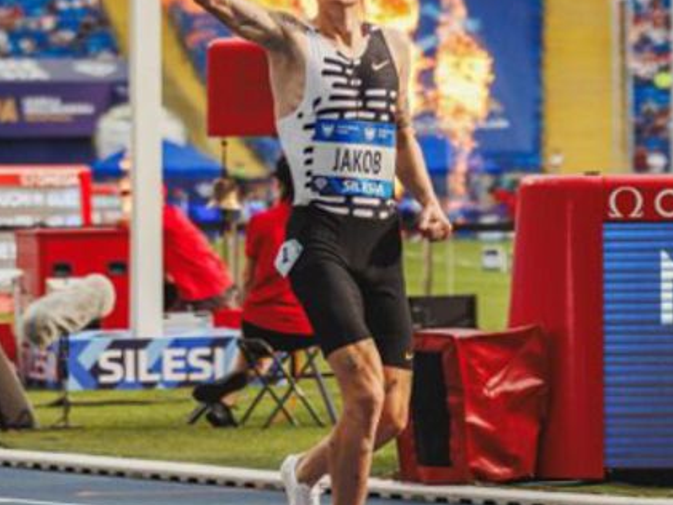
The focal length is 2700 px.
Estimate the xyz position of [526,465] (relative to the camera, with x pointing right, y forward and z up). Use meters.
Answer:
(0.90, 12.85, -1.02)

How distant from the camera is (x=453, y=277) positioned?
36679 millimetres

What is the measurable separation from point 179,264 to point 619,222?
10260 millimetres

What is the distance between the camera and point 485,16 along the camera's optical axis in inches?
2262

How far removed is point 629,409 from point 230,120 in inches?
250

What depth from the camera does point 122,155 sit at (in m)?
45.0

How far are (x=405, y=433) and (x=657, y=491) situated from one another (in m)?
1.24

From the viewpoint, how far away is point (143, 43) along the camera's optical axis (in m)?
20.8

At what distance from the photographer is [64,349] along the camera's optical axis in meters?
19.8

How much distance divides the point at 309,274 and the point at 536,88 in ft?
156

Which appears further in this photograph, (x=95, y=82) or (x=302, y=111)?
(x=95, y=82)

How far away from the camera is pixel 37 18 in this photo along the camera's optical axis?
57.2 metres

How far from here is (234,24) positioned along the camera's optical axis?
871 cm

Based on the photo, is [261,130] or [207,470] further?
[261,130]

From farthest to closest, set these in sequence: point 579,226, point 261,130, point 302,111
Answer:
1. point 261,130
2. point 579,226
3. point 302,111

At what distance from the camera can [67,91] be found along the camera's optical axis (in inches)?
2116

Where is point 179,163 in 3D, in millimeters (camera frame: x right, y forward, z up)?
(-2705, 47035, 1539)

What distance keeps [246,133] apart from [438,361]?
6.19 m

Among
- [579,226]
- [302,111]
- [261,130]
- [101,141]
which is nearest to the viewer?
[302,111]

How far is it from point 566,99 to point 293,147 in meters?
46.9

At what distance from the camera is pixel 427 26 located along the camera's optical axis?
57475 mm

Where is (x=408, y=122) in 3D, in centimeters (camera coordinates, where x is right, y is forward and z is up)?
(25, 937, 45)
